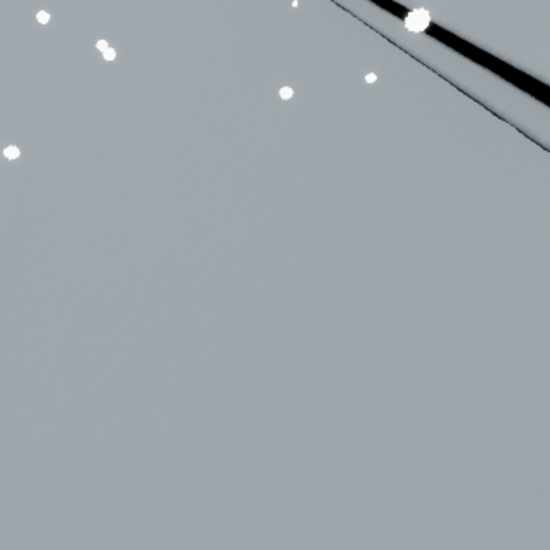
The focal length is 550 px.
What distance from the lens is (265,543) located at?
2450 millimetres

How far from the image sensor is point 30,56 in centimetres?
795

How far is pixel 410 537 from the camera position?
2.47m

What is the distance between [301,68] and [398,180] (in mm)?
2782

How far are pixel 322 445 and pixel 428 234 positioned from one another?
6.05ft

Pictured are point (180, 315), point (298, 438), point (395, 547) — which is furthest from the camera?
point (180, 315)

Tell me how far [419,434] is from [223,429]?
95 centimetres

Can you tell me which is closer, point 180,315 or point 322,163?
point 180,315

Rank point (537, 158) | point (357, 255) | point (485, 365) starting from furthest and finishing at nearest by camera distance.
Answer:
point (537, 158) > point (357, 255) > point (485, 365)

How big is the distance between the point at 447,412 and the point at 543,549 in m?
0.68

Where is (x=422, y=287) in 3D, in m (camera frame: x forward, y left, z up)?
(3.59, -0.89, -0.07)

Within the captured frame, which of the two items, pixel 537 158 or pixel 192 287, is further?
pixel 537 158

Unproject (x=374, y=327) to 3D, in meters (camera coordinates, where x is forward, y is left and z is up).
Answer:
(3.37, -0.56, -0.30)

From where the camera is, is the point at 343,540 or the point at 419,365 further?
the point at 419,365

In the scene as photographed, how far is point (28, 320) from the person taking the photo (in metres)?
3.53

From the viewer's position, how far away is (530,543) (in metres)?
2.45

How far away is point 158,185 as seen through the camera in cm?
475

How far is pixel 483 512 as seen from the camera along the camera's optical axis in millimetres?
2546

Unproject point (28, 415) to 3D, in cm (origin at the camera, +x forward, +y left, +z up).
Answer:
(297, 137, -77)

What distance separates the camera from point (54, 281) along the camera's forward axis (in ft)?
12.6

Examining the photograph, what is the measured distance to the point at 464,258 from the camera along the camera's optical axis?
3.79 meters

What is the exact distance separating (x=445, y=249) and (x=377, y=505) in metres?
1.88

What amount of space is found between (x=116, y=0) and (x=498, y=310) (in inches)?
385
